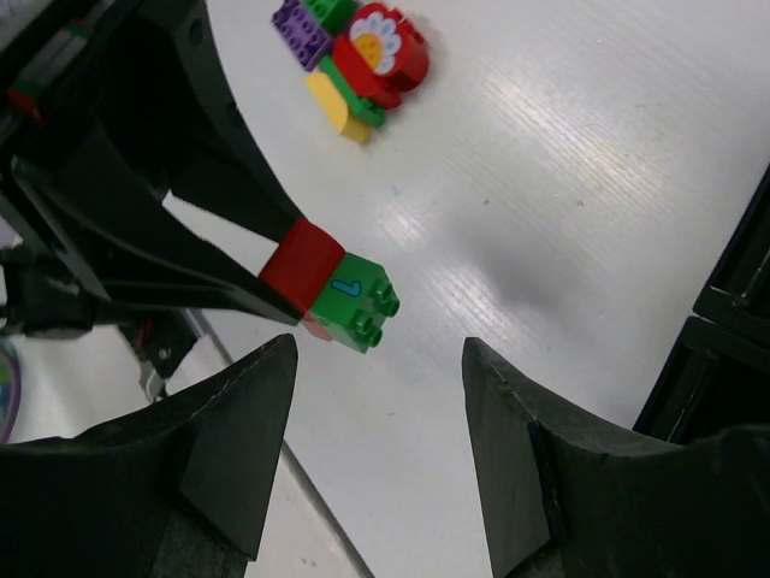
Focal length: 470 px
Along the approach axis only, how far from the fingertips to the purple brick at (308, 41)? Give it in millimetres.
about 304 mm

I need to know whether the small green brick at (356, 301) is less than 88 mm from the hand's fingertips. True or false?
true

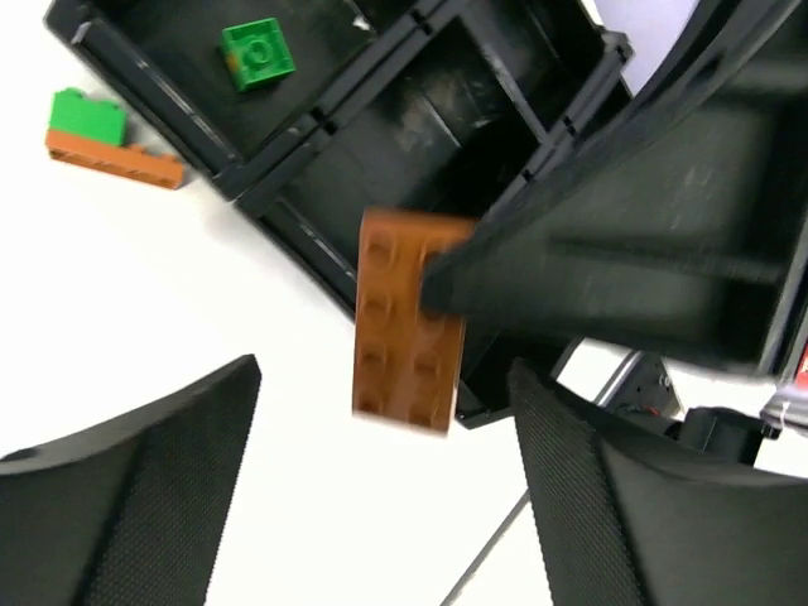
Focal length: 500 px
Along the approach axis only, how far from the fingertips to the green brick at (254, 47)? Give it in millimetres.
about 225 mm

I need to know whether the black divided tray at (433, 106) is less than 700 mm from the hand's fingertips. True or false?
true

